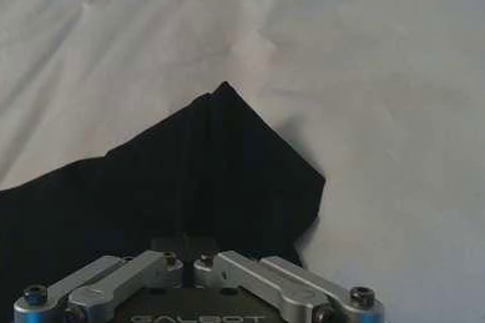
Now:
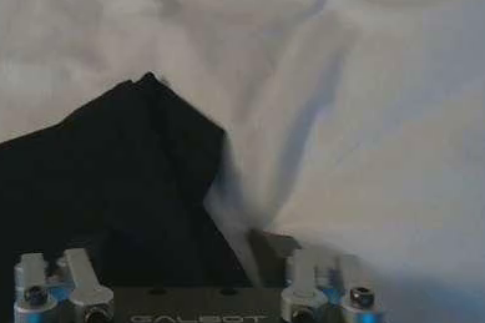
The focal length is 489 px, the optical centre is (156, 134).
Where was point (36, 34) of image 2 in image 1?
[163, 58]
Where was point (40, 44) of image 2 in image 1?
[166, 68]
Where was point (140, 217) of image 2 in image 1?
[243, 249]
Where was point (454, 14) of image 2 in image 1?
out of view
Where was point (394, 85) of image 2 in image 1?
out of view
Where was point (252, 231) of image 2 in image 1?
hidden
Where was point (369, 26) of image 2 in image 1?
out of view
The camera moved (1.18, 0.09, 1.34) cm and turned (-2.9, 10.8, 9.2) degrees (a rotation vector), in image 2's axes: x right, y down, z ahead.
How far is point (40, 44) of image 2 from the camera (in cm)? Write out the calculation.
Same point in image 1: (166, 68)
Lens distortion: small
Corrected for the turn = (166, 68) rotated by (2.9, -10.8, -9.2) degrees = (60, 48)
Parallax in x = 60 − 40 = 20 px
Pixels from centre = 60 − 156 = -96 px
Depth = (focal length × move right − pixels from centre × move ahead) / parallax = (489 × 1.18 − (-96) × 1.34) / 20 = (577.02 − (-128.64)) / 20 = 705.66 / 20 = 35.3 cm
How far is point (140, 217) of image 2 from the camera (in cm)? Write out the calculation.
Same point in image 1: (243, 249)
Lens distortion: small
Corrected for the turn = (243, 249) rotated by (2.9, -10.8, -9.2) degrees = (165, 214)
Parallax in x = 165 − 140 = 25 px
Pixels from centre = 165 − 156 = 9 px
Depth = (focal length × move right − pixels from centre × move ahead) / parallax = (489 × 1.18 − 9 × 1.34) / 25 = (577.02 − 12.06) / 25 = 564.96 / 25 = 22.6 cm
